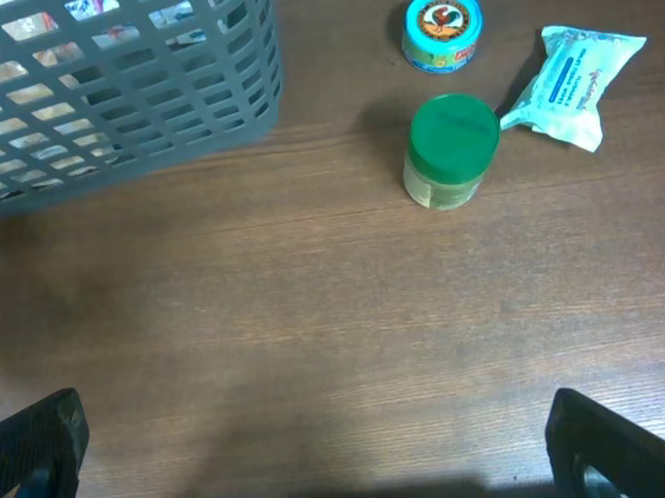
If the robot picked up the green-lidded jar, it would carry it to the white-green packet by moving it to the right in the frame.
Horizontal side of the small round tin @ (444, 21) where the fingertips appear: left
Along the image's vertical axis, the green-lidded jar is displaced from the small round tin @ (444, 21) in this direction: down.
Along the image's vertical axis, the white-green packet is displaced from the green-lidded jar in this direction: up.
